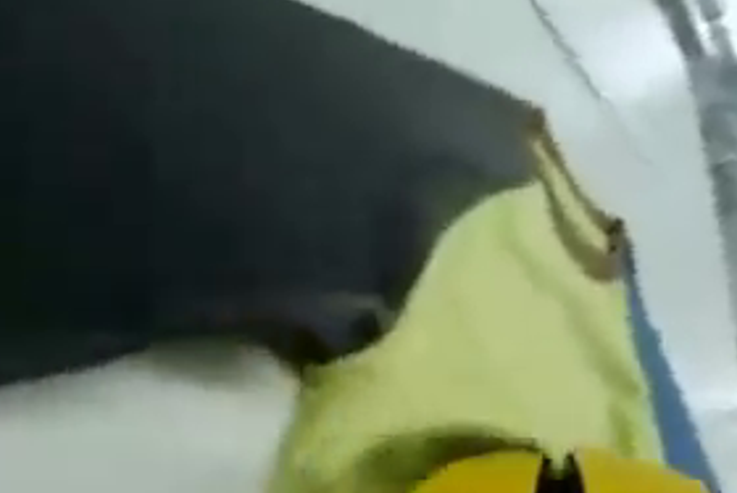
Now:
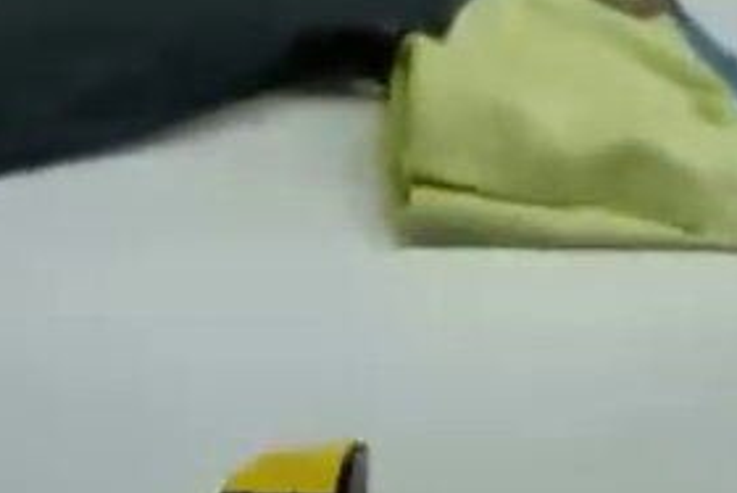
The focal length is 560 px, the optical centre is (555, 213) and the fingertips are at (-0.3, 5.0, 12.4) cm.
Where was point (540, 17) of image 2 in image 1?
[507, 262]
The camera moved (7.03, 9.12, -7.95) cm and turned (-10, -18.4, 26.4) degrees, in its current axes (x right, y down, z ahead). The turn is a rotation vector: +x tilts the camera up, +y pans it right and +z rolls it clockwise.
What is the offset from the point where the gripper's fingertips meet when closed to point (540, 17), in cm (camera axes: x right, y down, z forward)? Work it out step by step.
Match in image 1: (507, 262)
Lens distortion: small
Without the rotation = (507, 262) rotated by (10, 18.4, -26.4) degrees = (688, 141)
Parallax in x = 688 - 540 = 148 px
Pixels from centre = 688 - 555 = 133 px
Depth = (focal length × move right - pixels from centre × move ahead) / parallax = (560 × 7.03 - 133 × (-7.95)) / 148 = (3936.8 - (-1057.35)) / 148 = 4994.15 / 148 = 33.7 cm
Right of the camera ≈ -0.9 cm
Down from the camera ≈ -12.4 cm
Offset = (right, down, depth) - fingertips = (-0.9, -12.4, 33.7) - (-0.3, 5.0, 12.4) = (-0.6, -17.4, 21.3) cm
Is that point where the fingertips would close? no
